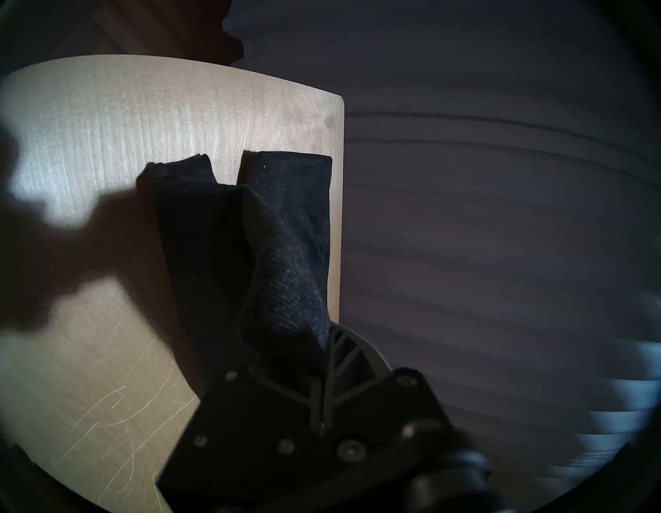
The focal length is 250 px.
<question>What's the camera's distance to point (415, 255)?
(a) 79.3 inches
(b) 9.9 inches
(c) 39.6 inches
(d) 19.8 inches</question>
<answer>(c)</answer>
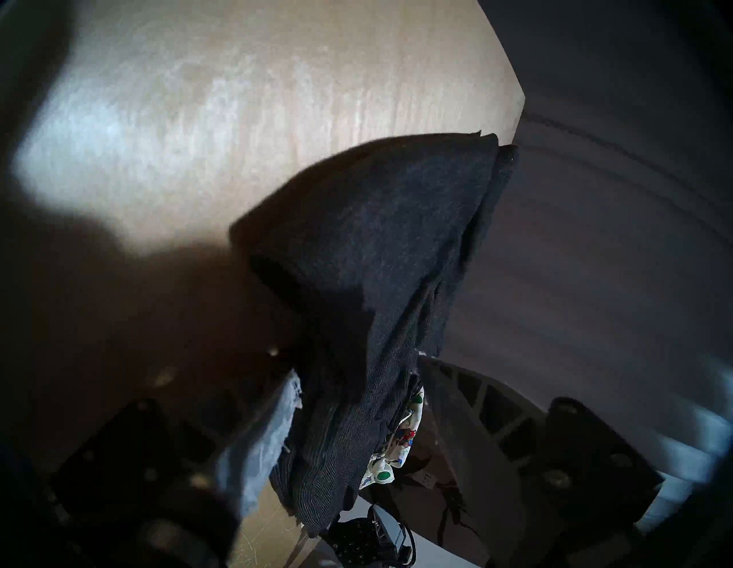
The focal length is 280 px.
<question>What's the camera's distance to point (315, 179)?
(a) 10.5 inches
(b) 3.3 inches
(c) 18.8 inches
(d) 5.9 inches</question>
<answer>(b)</answer>
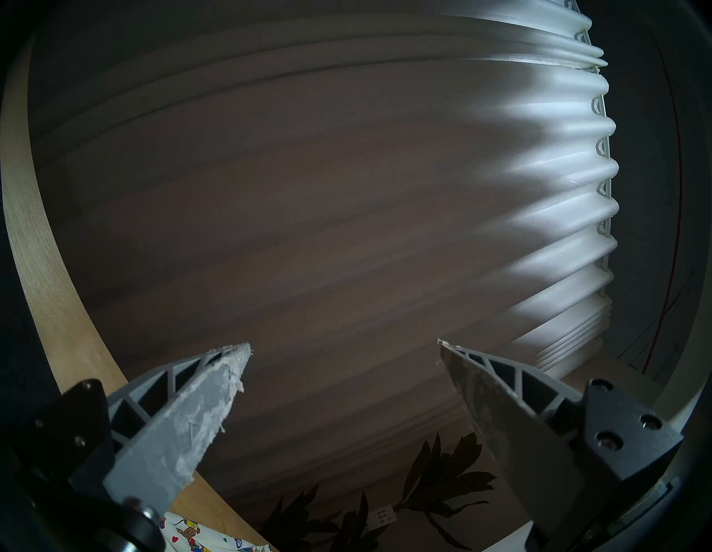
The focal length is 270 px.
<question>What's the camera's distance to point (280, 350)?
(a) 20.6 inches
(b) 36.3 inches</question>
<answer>(b)</answer>
